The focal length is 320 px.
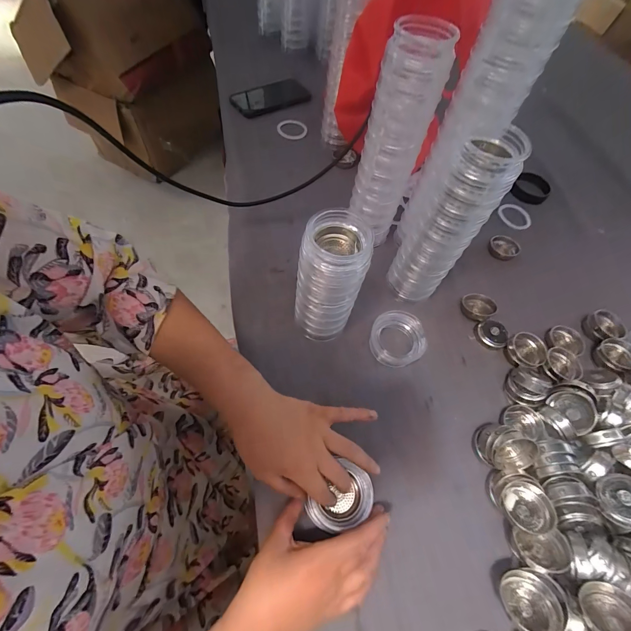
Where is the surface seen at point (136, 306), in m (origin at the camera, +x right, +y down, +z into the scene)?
(-0.164, -0.008, 0.288)

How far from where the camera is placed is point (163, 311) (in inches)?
11.51

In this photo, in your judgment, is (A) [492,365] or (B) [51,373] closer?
(B) [51,373]

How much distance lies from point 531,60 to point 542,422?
1.202 feet

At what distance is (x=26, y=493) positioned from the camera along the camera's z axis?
0.656 feet

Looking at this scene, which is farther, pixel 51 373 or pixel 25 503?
pixel 51 373

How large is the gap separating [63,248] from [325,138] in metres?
0.521

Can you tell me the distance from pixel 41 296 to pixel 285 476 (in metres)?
0.244

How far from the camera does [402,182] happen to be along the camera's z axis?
0.398 metres

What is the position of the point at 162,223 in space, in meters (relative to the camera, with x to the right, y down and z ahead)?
(-0.726, -0.439, 1.500)

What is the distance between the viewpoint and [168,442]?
0.412 metres

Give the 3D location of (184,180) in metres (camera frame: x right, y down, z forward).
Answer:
(-0.628, -0.650, 1.512)

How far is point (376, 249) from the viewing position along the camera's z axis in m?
0.499

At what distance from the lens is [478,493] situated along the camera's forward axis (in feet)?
1.103

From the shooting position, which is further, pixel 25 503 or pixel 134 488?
pixel 134 488

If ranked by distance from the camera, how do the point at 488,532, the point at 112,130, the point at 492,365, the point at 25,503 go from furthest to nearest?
the point at 112,130 → the point at 492,365 → the point at 488,532 → the point at 25,503

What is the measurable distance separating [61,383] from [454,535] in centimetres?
38.2

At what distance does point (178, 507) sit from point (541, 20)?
0.614 m

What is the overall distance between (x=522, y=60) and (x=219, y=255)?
136.6 cm

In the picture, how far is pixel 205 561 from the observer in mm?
386

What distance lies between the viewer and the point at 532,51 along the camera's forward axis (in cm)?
28.1

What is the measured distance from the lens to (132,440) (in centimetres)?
29.4

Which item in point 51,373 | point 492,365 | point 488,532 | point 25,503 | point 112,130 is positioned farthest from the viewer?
point 112,130
